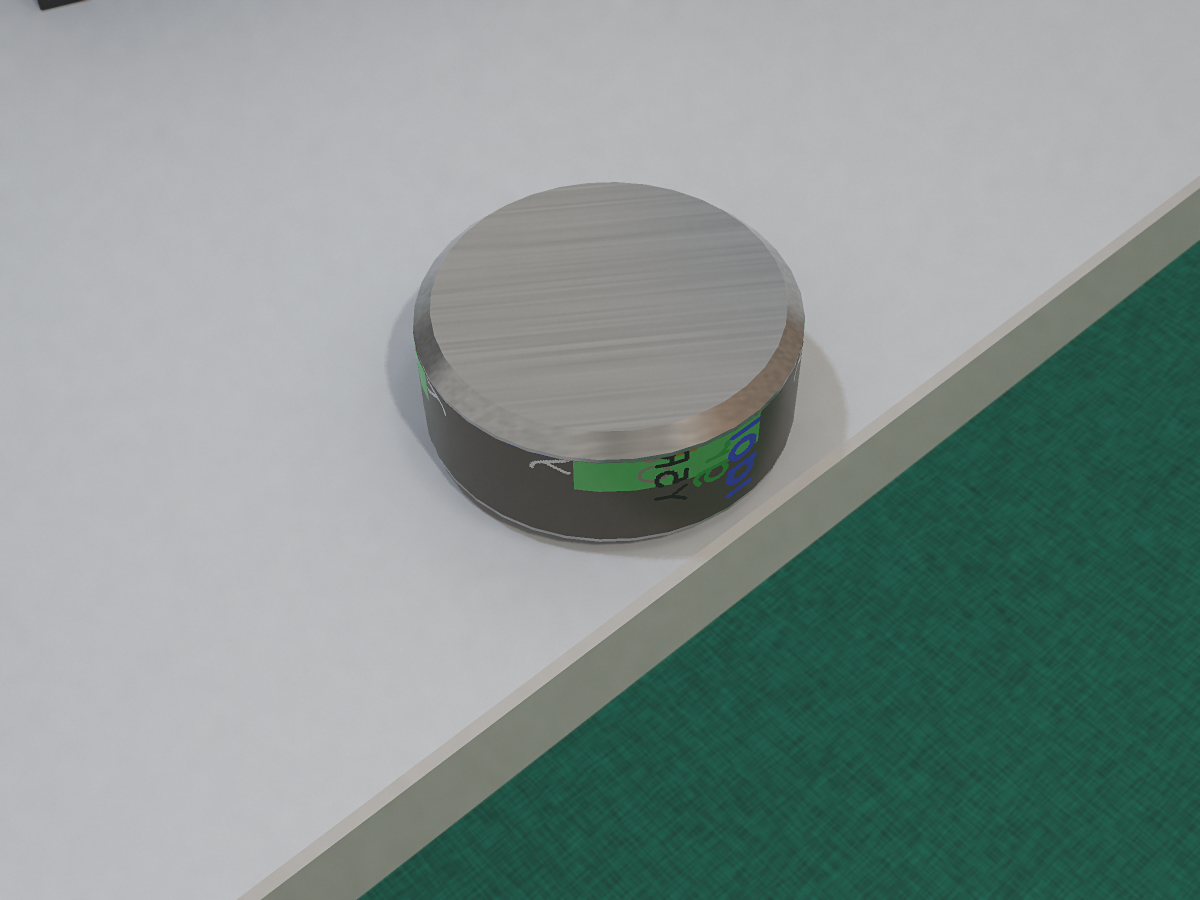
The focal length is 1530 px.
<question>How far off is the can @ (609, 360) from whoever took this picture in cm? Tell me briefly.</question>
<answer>Approximately 31.7 centimeters.</answer>
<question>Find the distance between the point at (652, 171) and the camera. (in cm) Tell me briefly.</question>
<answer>About 41.1 centimeters from the camera.</answer>
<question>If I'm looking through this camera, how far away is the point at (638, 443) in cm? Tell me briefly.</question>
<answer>Approximately 30.5 centimeters.</answer>
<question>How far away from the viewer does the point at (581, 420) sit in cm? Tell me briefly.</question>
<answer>I'd estimate 30.6 centimeters.</answer>
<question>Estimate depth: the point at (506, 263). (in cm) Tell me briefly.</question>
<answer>33.6 centimeters or so.</answer>
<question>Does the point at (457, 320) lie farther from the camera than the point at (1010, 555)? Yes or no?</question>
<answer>no</answer>
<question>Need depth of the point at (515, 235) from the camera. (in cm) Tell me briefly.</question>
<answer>It's about 34.2 centimeters away.</answer>
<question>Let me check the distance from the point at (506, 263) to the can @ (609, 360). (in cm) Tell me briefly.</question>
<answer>Straight line: 3.7 centimeters.</answer>
